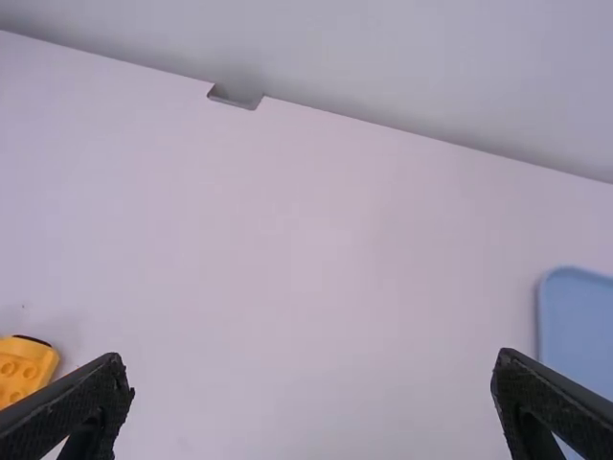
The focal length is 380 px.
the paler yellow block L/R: left
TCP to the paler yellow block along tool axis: 122 millimeters
